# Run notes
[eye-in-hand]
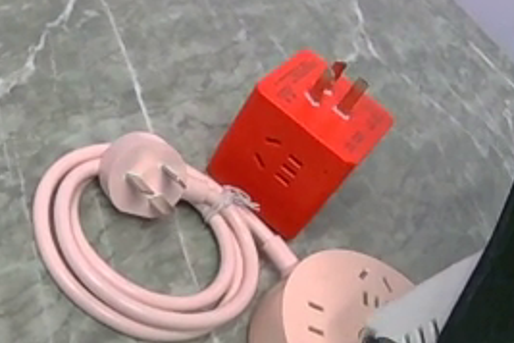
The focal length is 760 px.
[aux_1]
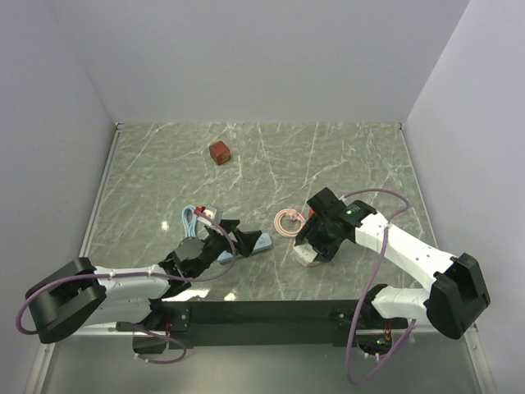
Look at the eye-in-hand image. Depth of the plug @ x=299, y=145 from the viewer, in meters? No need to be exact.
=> 0.35m
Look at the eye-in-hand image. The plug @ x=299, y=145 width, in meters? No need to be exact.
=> 0.08m
